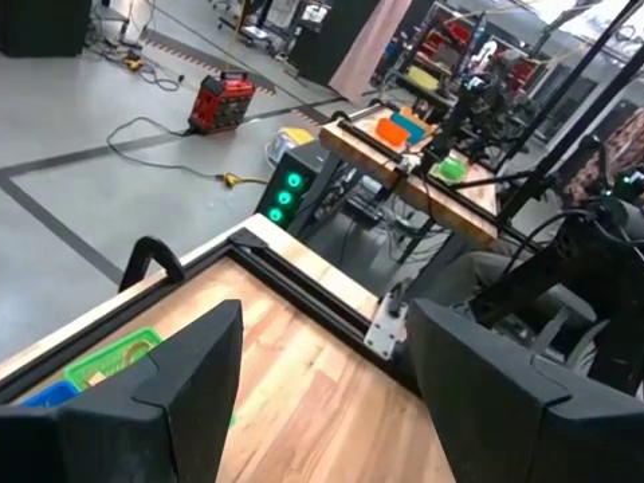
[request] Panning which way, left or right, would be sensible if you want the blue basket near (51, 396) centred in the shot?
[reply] left
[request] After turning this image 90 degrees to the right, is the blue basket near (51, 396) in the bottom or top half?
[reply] top
